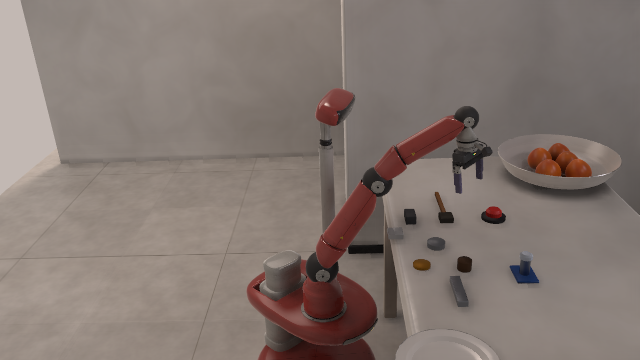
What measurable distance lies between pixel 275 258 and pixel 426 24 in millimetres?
1339

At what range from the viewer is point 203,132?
14.817 feet

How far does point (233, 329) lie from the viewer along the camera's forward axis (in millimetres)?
2666

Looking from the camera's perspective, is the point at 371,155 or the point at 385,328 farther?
the point at 371,155

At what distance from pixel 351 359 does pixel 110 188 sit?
2.638 metres

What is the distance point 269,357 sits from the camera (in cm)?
223.9

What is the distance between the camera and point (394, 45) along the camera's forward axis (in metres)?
2.748

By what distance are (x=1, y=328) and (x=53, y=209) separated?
4.239ft

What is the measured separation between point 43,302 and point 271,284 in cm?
145.9

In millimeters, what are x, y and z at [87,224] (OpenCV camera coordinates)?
(-1495, 286, 3675)

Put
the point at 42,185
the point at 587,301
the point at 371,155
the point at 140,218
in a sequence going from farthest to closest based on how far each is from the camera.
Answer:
1. the point at 42,185
2. the point at 140,218
3. the point at 371,155
4. the point at 587,301

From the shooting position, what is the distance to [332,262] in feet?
6.384

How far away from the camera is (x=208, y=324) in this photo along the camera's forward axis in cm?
270.6

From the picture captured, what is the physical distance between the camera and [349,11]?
105.78 inches

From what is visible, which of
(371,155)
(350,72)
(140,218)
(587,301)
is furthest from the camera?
(140,218)

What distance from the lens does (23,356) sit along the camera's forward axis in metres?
2.554

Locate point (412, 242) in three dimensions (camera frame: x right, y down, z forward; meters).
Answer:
(0.293, 0.198, 1.810)

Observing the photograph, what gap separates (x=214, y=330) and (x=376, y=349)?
758mm

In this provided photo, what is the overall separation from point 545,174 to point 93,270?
2.406 meters

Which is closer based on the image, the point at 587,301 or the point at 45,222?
the point at 587,301

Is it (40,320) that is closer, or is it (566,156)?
(566,156)

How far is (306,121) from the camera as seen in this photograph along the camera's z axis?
4.461 m

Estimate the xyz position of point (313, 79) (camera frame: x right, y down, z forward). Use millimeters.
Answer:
(-49, -760, 4322)
